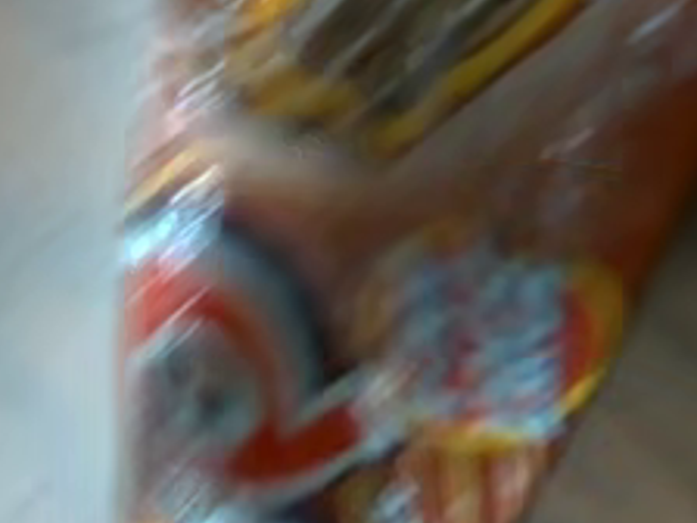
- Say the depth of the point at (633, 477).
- Approx. 10.5 centimeters.
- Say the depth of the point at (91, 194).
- Approx. 12.0 centimeters.
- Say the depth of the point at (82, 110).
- Approx. 11.3 centimeters.
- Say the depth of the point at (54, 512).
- Approx. 15.7 centimeters.
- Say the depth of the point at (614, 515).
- Approx. 10.9 centimeters.
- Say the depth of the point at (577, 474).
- Approx. 10.8 centimeters.
